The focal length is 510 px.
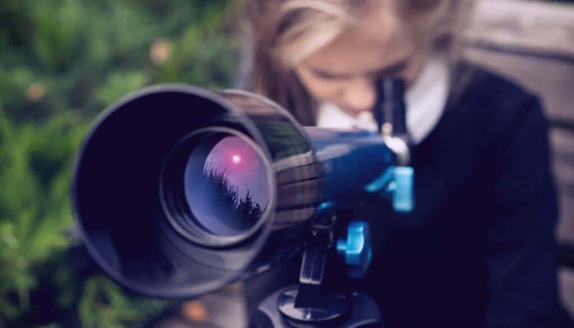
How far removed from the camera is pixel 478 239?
1050 mm

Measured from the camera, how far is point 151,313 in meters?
1.46

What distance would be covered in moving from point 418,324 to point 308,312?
1.86 ft

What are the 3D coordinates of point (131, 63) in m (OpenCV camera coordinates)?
(-0.49, -0.32, 1.62)

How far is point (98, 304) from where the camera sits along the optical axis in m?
1.34

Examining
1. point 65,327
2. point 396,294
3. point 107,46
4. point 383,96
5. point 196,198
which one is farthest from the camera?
point 107,46

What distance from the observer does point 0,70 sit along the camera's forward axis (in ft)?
4.53

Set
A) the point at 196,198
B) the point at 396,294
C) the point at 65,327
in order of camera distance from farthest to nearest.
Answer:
the point at 65,327, the point at 396,294, the point at 196,198

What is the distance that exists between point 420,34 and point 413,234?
0.40 m

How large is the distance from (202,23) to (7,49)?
1.91 feet

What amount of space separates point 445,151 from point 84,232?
81 cm

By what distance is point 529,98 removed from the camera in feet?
3.47

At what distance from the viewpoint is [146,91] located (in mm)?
347

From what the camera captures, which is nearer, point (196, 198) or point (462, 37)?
point (196, 198)

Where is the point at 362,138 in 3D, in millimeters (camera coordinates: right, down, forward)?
(71, -24, 480)

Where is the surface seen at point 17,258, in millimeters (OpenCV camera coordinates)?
(-608, 214, 1151)

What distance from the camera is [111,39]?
1.60 m

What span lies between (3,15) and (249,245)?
4.76 ft

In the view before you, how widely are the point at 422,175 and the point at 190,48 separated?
85 centimetres

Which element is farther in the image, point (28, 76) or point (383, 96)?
point (28, 76)

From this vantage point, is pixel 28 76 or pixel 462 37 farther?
pixel 28 76

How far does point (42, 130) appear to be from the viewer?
1.32 m

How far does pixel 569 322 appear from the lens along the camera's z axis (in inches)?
45.8
